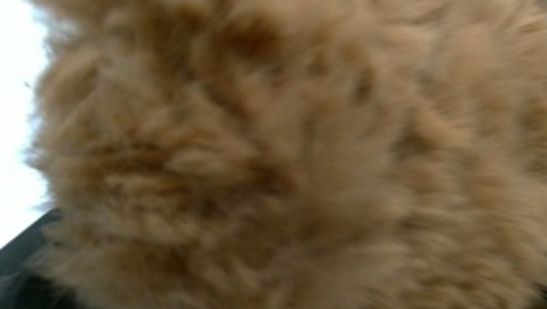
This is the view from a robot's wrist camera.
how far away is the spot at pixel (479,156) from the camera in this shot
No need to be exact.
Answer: roughly 6 cm
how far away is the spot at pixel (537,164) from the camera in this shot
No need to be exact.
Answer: roughly 7 cm
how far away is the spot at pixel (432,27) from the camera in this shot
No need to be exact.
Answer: roughly 6 cm
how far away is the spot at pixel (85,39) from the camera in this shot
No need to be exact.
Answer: roughly 6 cm
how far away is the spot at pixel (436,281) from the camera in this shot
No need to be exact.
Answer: roughly 6 cm
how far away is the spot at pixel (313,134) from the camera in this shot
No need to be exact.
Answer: roughly 6 cm
